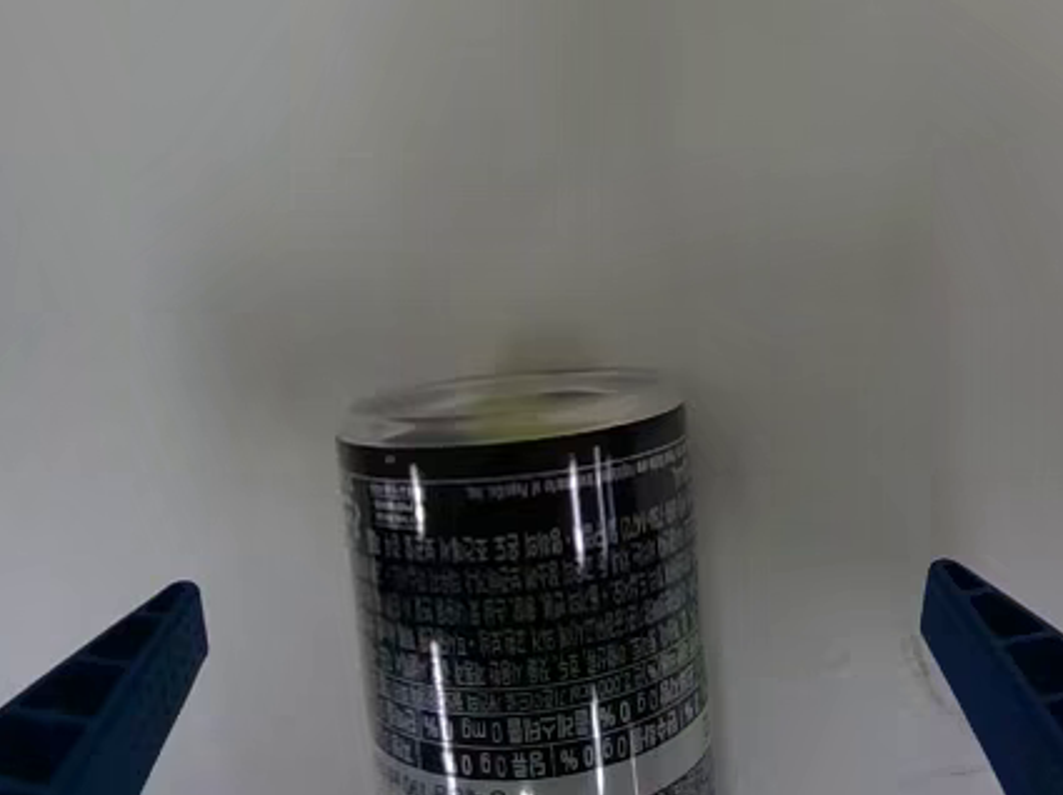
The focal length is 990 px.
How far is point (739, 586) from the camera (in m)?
0.17
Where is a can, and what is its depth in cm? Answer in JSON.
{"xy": [531, 606], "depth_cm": 12.5}
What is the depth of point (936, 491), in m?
0.16
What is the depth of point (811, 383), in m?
0.16
